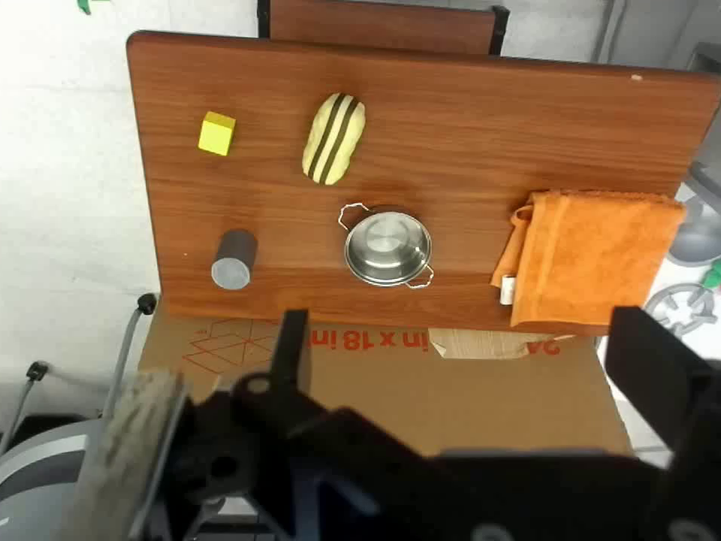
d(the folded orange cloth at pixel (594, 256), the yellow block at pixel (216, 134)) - 43 cm
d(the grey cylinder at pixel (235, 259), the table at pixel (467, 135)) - 29 cm
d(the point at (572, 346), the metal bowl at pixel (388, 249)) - 28 cm
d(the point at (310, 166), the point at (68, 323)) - 145 cm
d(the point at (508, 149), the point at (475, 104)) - 6 cm
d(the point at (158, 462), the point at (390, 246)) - 57 cm
